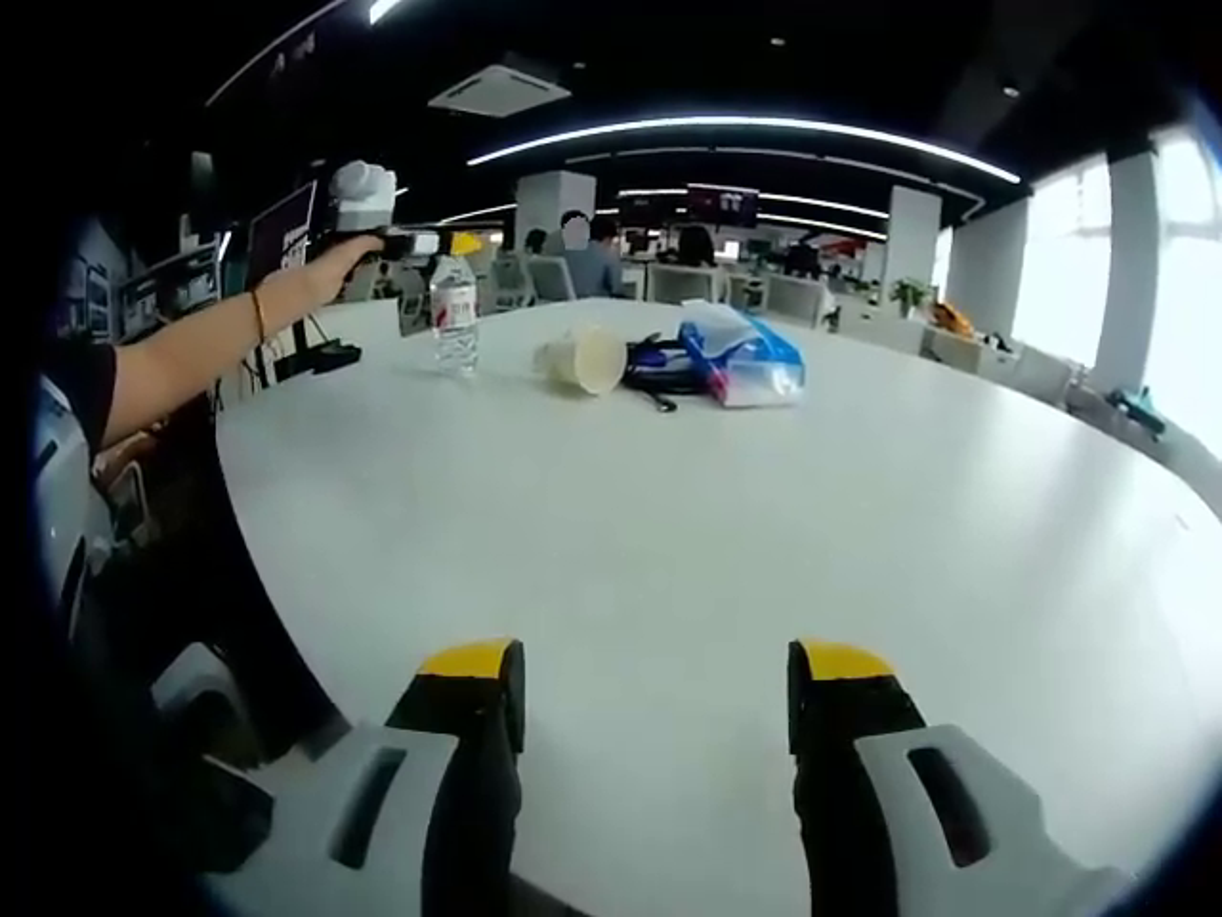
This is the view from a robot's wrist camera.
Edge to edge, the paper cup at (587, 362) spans 0.089 metres.
